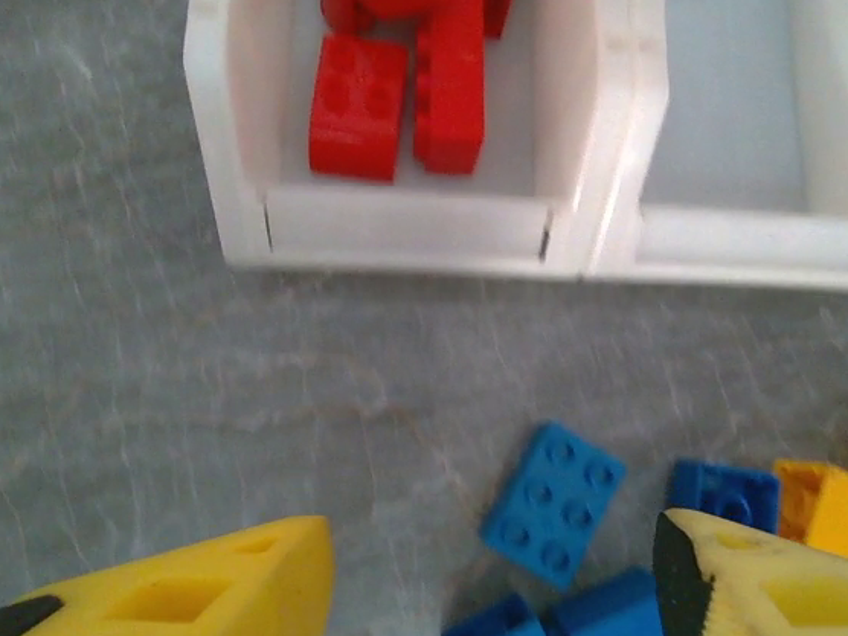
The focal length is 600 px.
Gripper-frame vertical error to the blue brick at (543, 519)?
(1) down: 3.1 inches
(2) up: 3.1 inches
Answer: (1)
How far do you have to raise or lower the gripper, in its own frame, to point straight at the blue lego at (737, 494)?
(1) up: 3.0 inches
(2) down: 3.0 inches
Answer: (2)
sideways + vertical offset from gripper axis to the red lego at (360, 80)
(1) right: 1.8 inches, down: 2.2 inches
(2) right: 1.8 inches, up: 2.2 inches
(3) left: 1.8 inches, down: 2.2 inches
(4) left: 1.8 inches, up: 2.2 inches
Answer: (4)
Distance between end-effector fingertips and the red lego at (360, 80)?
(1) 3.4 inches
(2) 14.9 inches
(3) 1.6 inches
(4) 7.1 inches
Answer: (4)
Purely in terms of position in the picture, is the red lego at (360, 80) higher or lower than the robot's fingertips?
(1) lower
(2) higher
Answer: (2)
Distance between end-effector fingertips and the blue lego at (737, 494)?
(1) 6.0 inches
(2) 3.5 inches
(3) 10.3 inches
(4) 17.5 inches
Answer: (1)
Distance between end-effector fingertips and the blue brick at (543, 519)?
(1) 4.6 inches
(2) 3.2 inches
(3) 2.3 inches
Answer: (1)
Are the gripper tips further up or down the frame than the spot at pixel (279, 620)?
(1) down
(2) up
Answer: (2)
